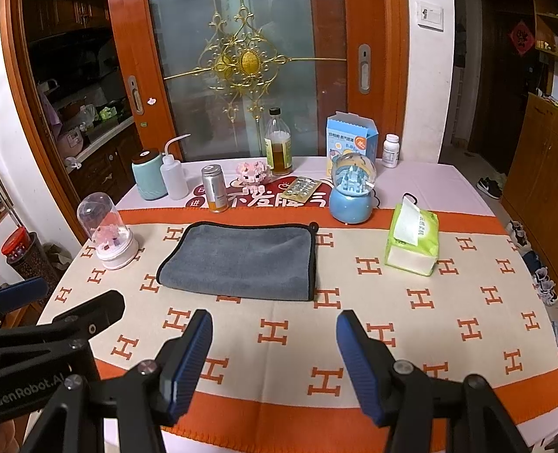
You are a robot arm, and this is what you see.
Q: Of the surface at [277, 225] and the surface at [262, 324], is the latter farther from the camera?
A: No.
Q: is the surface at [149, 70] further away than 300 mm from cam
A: Yes.
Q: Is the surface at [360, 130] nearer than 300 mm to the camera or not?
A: No.
